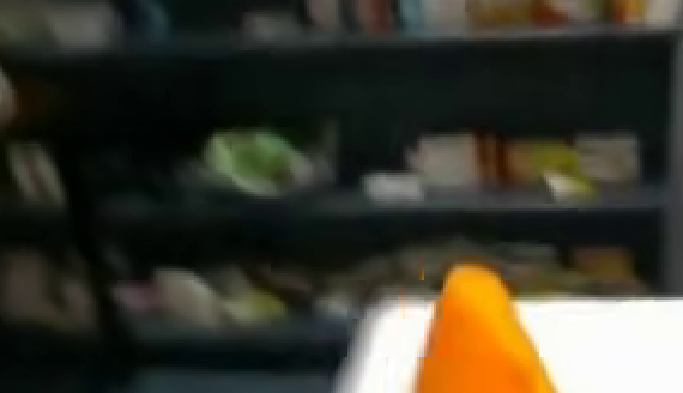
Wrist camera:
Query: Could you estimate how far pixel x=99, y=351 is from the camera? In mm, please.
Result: Around 2076 millimeters.
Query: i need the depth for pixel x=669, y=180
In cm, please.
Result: Around 175.5 centimeters.
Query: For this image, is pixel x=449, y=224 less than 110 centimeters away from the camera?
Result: Nope.
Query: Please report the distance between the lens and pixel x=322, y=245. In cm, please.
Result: Around 214.2 centimeters.
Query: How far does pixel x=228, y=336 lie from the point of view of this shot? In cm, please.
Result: Around 205.7 centimeters.
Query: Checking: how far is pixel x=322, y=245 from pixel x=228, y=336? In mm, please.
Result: Around 332 millimeters.
